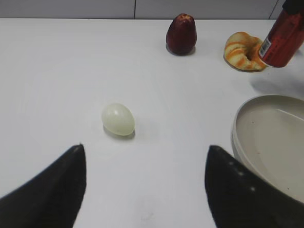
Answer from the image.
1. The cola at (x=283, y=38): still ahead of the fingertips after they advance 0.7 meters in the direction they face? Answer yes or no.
no
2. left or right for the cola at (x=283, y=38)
right
